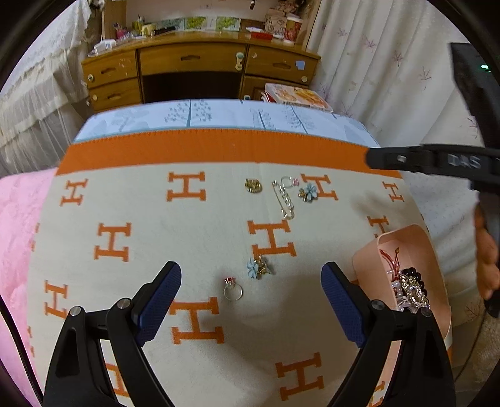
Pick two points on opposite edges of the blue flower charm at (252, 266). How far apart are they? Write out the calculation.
Real size ≈ 2.0 cm
Opposite edges: (252, 258), (252, 278)
Apparent size = 278 − 258 = 20 px
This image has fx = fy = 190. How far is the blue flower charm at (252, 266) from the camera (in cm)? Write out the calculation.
Depth = focal length × real size / apparent size = 190 × 2.0 / 20 = 19.0 cm
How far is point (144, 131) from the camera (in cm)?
26.0
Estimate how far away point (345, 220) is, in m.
0.23
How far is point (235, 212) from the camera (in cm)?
20.9
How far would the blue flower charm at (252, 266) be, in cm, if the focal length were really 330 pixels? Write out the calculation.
Depth = focal length × real size / apparent size = 330 × 2.0 / 20 = 33.0 cm
